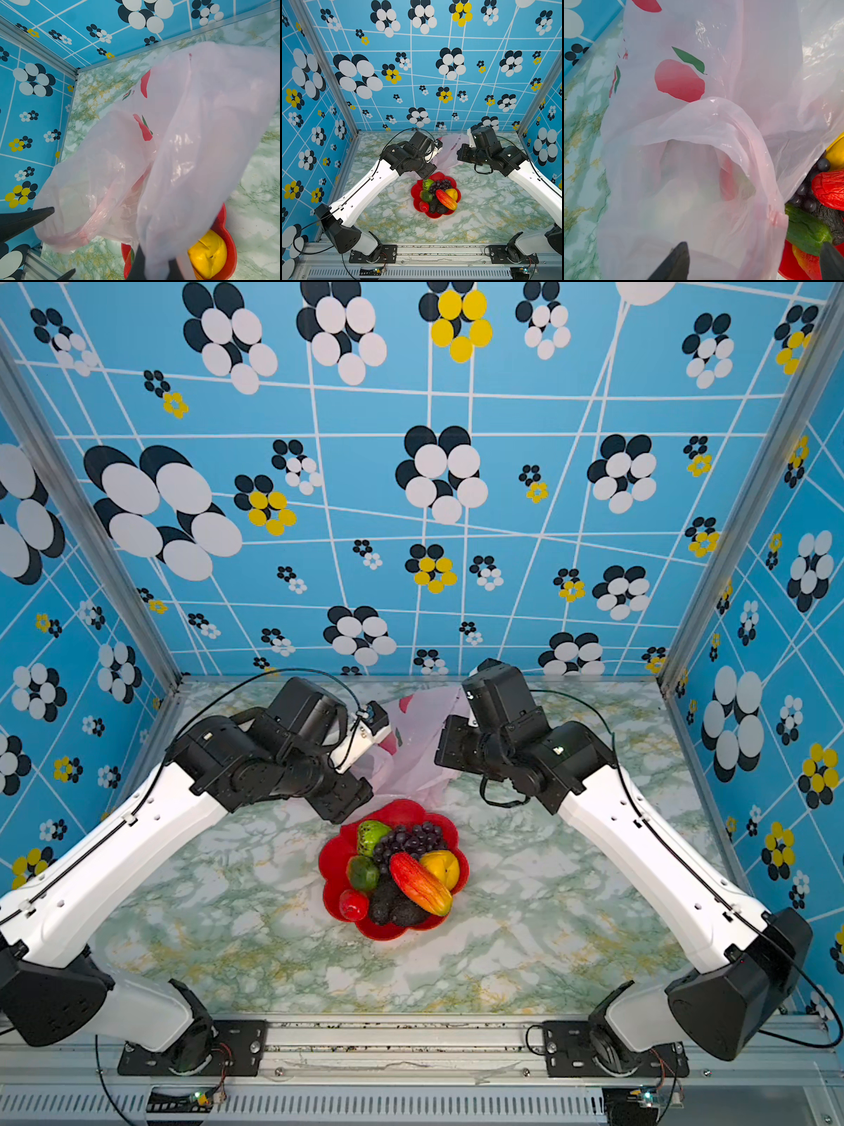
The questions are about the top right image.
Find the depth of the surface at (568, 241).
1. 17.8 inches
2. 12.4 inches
1
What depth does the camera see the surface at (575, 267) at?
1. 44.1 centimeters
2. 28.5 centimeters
1
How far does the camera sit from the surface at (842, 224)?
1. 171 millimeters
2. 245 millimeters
2
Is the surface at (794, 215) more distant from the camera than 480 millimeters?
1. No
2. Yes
1
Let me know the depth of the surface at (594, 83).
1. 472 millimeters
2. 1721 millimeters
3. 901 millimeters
1
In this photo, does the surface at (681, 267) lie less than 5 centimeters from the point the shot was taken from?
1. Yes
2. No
2
